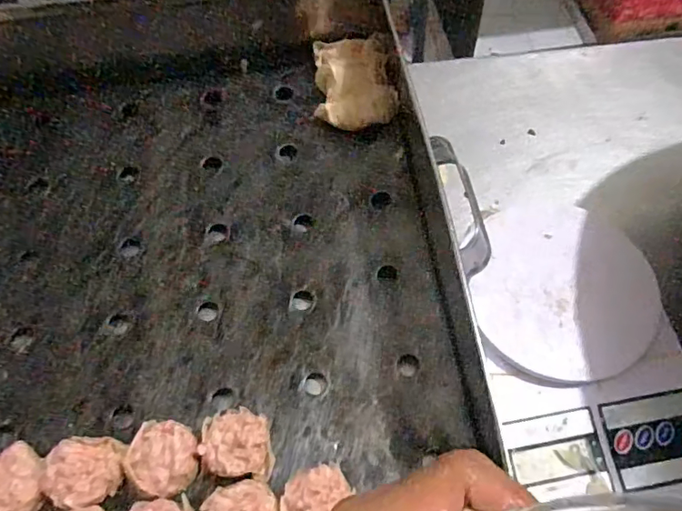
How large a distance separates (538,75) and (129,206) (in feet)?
1.260

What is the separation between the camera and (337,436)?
1.099 feet

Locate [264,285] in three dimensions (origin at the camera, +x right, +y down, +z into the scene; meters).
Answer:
(-0.055, 0.023, 0.398)

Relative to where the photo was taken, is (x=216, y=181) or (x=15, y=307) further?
(x=216, y=181)

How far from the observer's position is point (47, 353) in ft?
1.247

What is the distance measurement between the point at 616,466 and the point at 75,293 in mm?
392

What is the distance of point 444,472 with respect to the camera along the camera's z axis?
0.176 meters

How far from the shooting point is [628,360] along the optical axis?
0.326 m

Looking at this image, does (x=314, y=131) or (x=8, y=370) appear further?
(x=314, y=131)

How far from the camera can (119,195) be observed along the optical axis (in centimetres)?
44.4

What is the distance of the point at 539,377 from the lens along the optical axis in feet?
1.064

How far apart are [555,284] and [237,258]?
235 mm

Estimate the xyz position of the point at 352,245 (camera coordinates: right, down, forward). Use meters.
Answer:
(0.011, -0.007, 0.403)

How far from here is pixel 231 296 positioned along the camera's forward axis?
39.5 cm

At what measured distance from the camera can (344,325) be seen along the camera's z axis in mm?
375

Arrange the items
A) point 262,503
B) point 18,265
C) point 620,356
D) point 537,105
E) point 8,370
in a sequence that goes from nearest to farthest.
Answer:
point 262,503 → point 620,356 → point 8,370 → point 18,265 → point 537,105

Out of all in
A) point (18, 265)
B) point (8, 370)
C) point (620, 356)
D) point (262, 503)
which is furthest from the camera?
point (18, 265)

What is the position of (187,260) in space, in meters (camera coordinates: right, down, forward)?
(-0.114, 0.005, 0.411)

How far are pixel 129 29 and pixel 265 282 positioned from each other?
25.2 cm

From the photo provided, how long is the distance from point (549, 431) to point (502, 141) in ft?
0.826

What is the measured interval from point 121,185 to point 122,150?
1.31 inches

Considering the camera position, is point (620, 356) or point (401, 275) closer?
point (620, 356)

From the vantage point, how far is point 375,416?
34.1cm
